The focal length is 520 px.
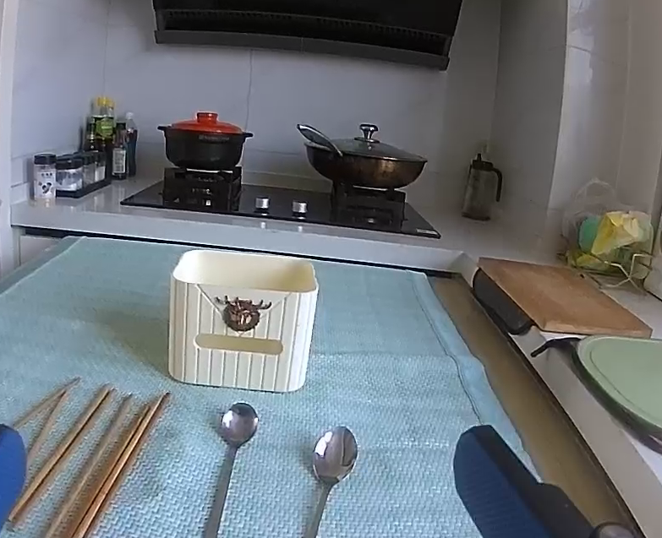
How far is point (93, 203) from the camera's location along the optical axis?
1.131 meters

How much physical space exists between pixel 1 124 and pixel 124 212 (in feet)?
1.150

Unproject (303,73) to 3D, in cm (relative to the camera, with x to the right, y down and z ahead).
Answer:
(-7.2, -60.2, 152.9)

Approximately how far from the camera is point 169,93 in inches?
59.75

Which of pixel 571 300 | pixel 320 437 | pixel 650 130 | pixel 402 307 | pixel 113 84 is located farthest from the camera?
pixel 113 84

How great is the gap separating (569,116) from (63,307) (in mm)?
1137

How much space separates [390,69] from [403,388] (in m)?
1.184

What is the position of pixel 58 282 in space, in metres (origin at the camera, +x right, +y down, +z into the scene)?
(-0.457, 0.023, 0.793)

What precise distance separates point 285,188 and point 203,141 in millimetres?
382

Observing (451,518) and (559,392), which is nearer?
(451,518)

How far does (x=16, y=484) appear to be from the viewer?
3.56 inches

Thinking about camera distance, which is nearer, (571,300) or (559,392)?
(559,392)

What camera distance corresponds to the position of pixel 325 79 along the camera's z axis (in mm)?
1539

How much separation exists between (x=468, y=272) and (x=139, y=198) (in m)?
0.793

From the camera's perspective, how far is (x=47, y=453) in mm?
406

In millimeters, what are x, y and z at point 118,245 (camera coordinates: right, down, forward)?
(-440, -50, 1019)

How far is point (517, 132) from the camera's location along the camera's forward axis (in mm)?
1379

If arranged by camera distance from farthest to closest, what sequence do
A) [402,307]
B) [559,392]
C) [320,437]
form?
[402,307], [559,392], [320,437]

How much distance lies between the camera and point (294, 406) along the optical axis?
22.05 inches

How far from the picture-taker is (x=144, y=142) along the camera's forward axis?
155.5 centimetres

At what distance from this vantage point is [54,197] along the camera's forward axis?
110.5 centimetres

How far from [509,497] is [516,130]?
1.449m

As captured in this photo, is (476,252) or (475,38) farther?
(475,38)
